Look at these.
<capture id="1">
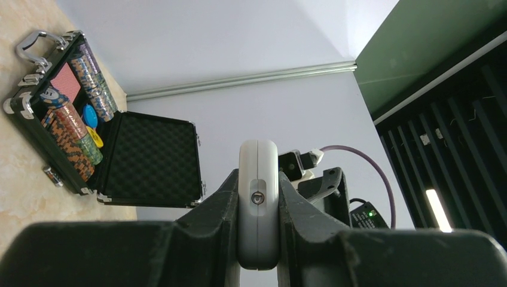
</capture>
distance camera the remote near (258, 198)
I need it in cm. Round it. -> In camera coordinates, the remote near (258, 198) has a depth of 10 centimetres.
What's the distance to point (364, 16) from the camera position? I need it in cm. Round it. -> The distance between the lens and point (364, 16) is 85 centimetres.
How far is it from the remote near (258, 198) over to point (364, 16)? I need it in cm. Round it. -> A straight line from the remote near (258, 198) to point (364, 16) would be 94 centimetres long.
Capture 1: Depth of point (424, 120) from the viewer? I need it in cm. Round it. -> The distance from the camera to point (424, 120) is 221 centimetres.
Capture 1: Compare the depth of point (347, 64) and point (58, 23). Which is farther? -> Looking at point (347, 64) and point (58, 23), the one further back is point (347, 64).
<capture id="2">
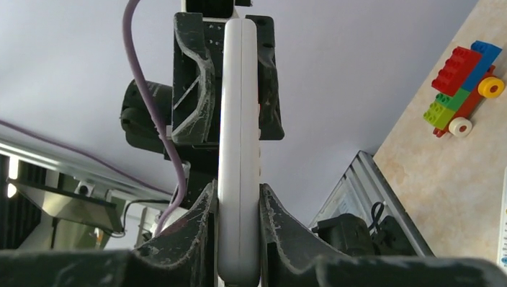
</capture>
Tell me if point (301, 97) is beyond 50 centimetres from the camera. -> yes
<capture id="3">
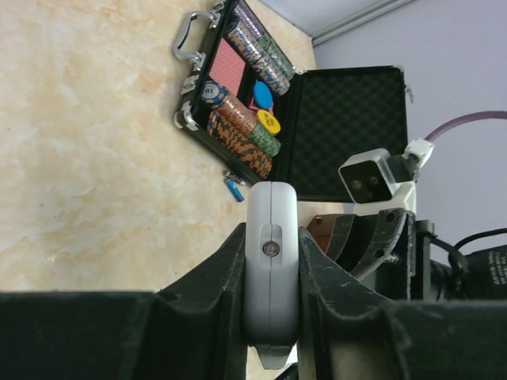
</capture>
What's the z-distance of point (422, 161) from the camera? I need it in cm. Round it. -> Measured from the camera, point (422, 161) is 29 centimetres away.
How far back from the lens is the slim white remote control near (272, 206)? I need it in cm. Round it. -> Relative to the camera, the slim white remote control near (272, 206) sits at a depth of 12 centimetres.
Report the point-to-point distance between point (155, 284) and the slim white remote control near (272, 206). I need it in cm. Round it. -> Measured in 3D, the distance from point (155, 284) to the slim white remote control near (272, 206) is 33 centimetres.
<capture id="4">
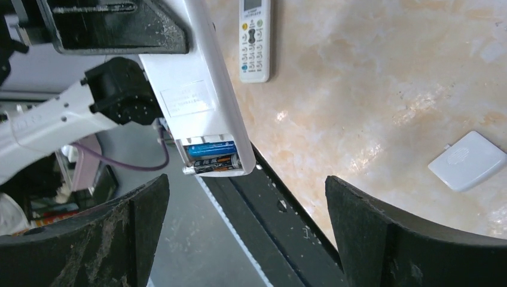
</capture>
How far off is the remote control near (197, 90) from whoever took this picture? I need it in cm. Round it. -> Relative to the camera, the remote control near (197, 90) sits at a depth of 15 centimetres.
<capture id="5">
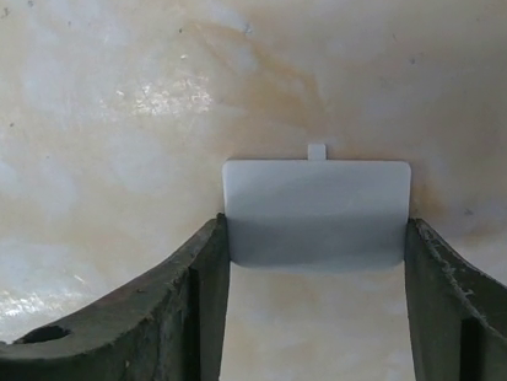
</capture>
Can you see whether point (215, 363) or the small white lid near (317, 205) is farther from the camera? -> Of point (215, 363) and the small white lid near (317, 205), the camera is farther from the small white lid near (317, 205).
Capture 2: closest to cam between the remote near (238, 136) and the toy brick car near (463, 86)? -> The nearer to the camera, of the remote near (238, 136) and the toy brick car near (463, 86), is the remote.
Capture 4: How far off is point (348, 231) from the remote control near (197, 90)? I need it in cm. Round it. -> The remote control near (197, 90) and point (348, 231) sit about 11 centimetres from each other.
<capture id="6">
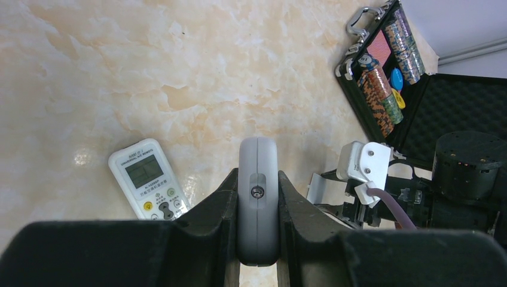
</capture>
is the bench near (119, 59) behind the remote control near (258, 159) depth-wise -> yes
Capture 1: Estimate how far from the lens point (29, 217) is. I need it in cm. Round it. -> Seen from the camera, point (29, 217) lies at a depth of 36 centimetres.
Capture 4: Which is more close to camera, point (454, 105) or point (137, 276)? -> In the depth comparison of point (454, 105) and point (137, 276), the closer one is point (137, 276).
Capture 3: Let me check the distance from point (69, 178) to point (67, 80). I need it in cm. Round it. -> Between point (69, 178) and point (67, 80), the distance is 10 centimetres.
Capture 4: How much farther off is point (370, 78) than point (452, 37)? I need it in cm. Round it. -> Taking point (452, 37) as the reference, point (370, 78) is farther away by 5 centimetres.
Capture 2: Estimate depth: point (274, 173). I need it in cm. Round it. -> Measured from the camera, point (274, 173) is 76 centimetres away.
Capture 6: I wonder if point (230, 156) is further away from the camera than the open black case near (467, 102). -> no
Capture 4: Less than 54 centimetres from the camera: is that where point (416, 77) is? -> yes
